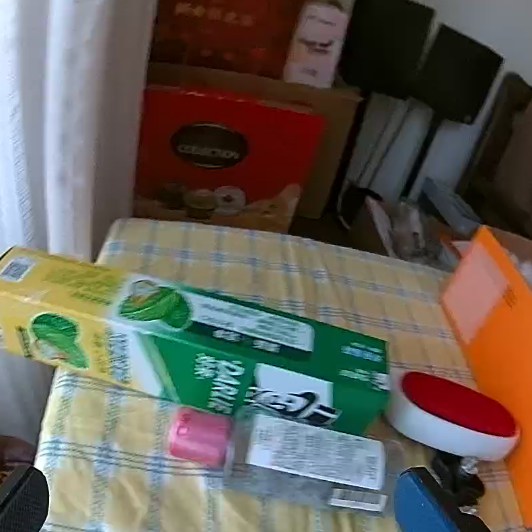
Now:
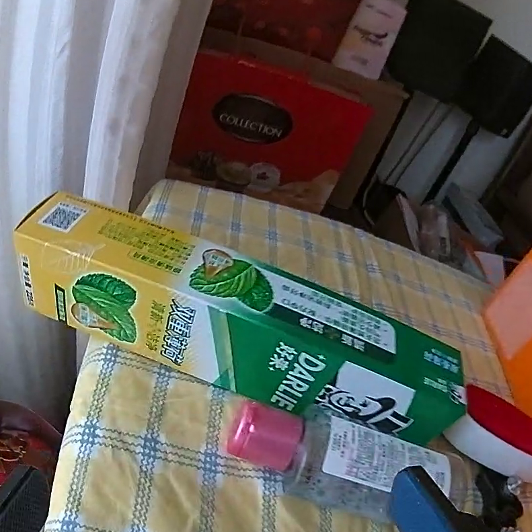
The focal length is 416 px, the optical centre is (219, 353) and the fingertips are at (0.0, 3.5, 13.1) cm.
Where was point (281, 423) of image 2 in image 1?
[210, 424]
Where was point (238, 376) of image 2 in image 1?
[178, 388]
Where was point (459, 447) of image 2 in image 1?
[405, 433]
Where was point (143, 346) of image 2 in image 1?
[96, 370]
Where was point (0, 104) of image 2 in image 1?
out of view
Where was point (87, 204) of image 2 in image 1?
[36, 255]
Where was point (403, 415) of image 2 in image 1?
[329, 407]
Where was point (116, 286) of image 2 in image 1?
[61, 322]
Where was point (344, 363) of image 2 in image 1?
[257, 365]
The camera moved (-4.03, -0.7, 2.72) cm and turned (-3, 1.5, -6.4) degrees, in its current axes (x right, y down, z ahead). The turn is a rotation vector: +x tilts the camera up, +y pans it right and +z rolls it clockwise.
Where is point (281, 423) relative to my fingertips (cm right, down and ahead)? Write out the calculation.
Same point in image 1: (210, 424)
Lens distortion: small
Without the rotation = (210, 424) rotated by (3, -1.5, 6.4) degrees = (193, 400)
Shift in x = 193 - 281 = -88 px
Pixels from centre = 193 - 219 = -26 px
Depth = (focal length * move right - pixels from centre * move ahead) / shift = (416 * (-4.03) - (-26) * 2.72) / (-88) = (-1676.48 - (-70.72)) / (-88) = -1605.76 / (-88) = 18.2 cm
Right of the camera = (x - centre x) * depth / focal length = (281 - 219) * 18.2 / 416 = 2.7 cm
Down from the camera = (y - centre y) * depth / focal length = (423 - 353) * 18.2 / 416 = 3.1 cm
Offset = (right, down, depth) - fingertips = (2.7, 3.1, 18.2) - (0.0, 3.5, 13.1) = (2.7, -0.4, 5.1) cm
Between the fingers? no
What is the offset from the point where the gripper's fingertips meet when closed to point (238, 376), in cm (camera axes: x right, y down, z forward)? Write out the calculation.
Same point in image 1: (178, 388)
Lens distortion: small
Without the rotation = (178, 388) rotated by (3, -1.5, 6.4) degrees = (165, 361)
Shift in x = 165 - 238 = -73 px
Pixels from centre = 165 - 219 = -54 px
Depth = (focal length * move right - pixels from centre * move ahead) / shift = (416 * (-4.03) - (-54) * 2.72) / (-73) = (-1676.48 - (-146.88)) / (-73) = -1529.6 / (-73) = 21.0 cm
Right of the camera = (x - centre x) * depth / focal length = (238 - 219) * 21.0 / 416 = 1.0 cm
Down from the camera = (y - centre y) * depth / focal length = (376 - 353) * 21.0 / 416 = 1.2 cm
Offset = (right, down, depth) - fingertips = (1.0, 1.2, 21.0) - (0.0, 3.5, 13.1) = (1.0, -2.3, 7.9) cm
Between the fingers? no
